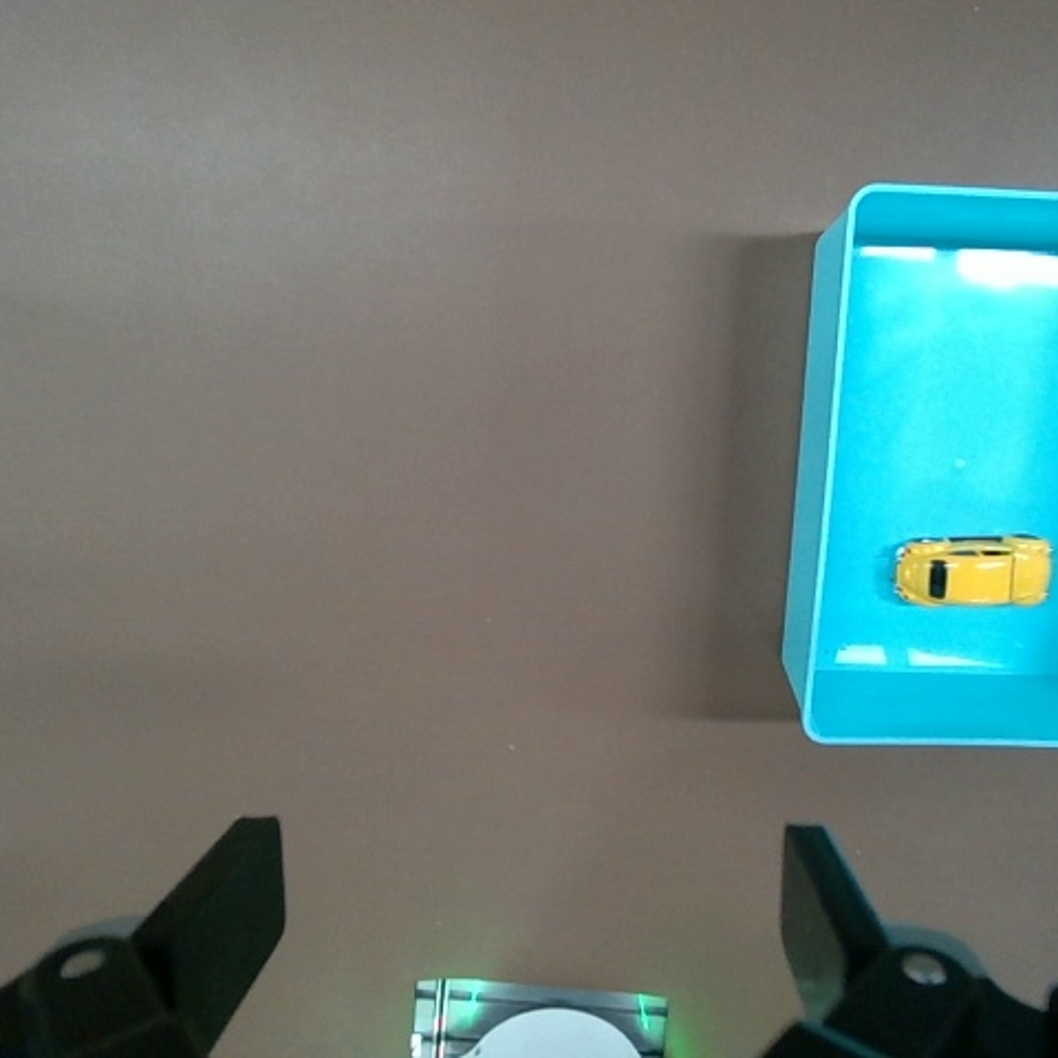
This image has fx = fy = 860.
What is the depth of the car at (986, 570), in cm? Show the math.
Physical span ≈ 10.2 cm
Edge pixels: (895, 570), (1050, 570)
Apparent span = 1050 − 895 = 155 px
Depth = focal length × physical span ÷ apparent span = 860 × 10.2 ÷ 155 = 56.6 cm
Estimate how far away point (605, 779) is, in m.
0.621
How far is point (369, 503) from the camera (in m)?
0.580
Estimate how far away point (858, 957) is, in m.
0.112
